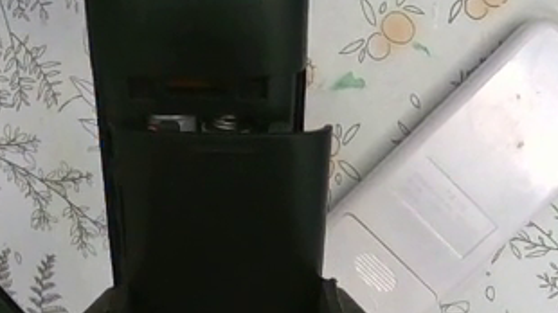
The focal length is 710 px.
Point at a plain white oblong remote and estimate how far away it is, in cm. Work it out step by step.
Position in the image: (486, 178)
Edges: (420, 124), (518, 227)
Size in the image = sqrt((518 - 420)^2 + (227 - 124)^2) = 142 px
True size ≈ 5.2 cm
Distance from the camera = focal length * true size / size in the image = 710 * 5.2 / 142 = 26.0 cm
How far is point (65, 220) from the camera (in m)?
0.299
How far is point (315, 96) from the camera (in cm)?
27.5
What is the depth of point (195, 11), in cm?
12.1
